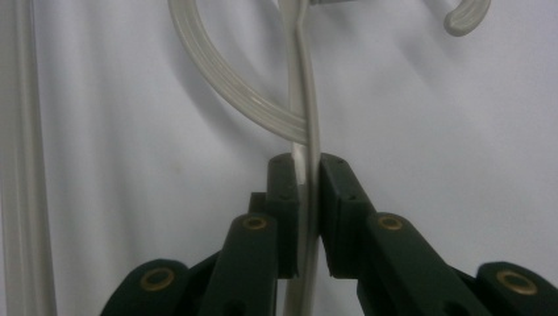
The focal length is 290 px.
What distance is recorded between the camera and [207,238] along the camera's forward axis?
0.115 m

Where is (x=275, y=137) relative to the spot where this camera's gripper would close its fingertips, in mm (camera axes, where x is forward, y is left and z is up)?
(0, 10, 14)

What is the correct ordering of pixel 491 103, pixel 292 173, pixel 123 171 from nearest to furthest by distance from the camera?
pixel 292 173 → pixel 123 171 → pixel 491 103

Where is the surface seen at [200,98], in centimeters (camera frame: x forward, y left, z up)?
(12.5, 3.4, 2.6)

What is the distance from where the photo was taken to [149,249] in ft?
0.368

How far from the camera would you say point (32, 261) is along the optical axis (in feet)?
0.294

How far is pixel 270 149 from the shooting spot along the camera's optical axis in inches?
4.63

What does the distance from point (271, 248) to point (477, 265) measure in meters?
0.111

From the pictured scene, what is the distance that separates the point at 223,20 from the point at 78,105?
0.241ft

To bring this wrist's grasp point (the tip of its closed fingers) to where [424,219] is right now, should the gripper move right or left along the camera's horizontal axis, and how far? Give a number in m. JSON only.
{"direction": "right", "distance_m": 0.055}

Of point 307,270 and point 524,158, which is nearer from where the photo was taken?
point 307,270

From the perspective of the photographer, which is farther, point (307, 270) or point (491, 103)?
point (491, 103)

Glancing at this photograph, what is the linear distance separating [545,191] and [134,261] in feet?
0.597

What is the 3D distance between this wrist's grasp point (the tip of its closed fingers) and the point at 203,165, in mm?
41

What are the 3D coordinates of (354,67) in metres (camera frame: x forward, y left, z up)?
(0.134, -0.036, 0.042)

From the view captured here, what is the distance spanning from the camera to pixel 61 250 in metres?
0.108

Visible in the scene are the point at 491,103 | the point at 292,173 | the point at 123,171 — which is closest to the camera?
the point at 292,173

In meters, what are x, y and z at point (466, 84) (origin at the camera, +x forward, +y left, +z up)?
(0.138, -0.091, 0.035)

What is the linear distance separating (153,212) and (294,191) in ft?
0.224

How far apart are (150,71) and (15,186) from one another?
0.212ft

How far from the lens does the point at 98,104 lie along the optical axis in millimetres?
121

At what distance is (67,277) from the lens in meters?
0.105

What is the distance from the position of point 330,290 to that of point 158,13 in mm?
138

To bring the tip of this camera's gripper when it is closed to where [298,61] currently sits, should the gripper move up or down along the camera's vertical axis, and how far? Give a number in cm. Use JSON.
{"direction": "up", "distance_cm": 4.0}

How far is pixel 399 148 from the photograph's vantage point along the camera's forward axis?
0.129 metres

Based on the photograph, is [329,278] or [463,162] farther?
[463,162]

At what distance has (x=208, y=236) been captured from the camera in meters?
0.115
